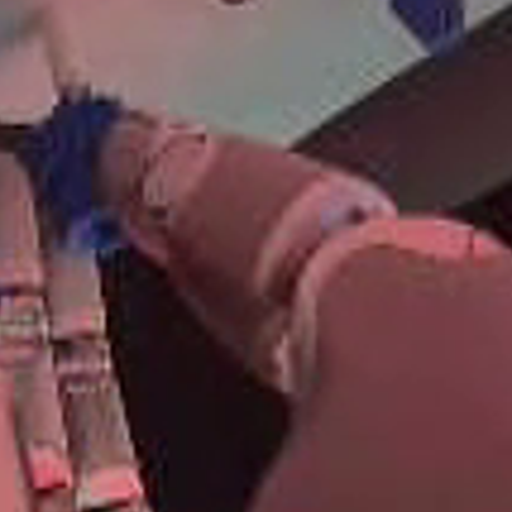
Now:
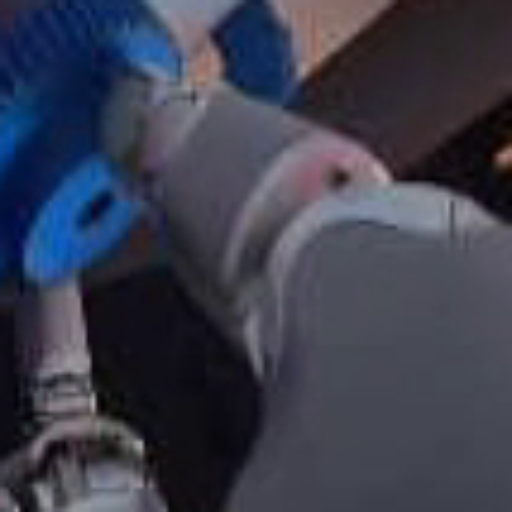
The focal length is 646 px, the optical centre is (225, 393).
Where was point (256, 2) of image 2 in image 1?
out of view
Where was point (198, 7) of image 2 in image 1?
out of view
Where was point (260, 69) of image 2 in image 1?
[425, 5]
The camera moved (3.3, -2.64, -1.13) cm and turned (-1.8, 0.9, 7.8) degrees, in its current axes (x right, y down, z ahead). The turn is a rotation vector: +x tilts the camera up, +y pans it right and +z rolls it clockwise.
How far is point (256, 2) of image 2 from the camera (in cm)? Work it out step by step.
In image 1: out of view, so can't triangulate
Depth by eye ≈ 16.8 cm
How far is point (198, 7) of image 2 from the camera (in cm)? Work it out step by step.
In image 1: out of view, so can't triangulate
Depth by eye ≈ 16.0 cm
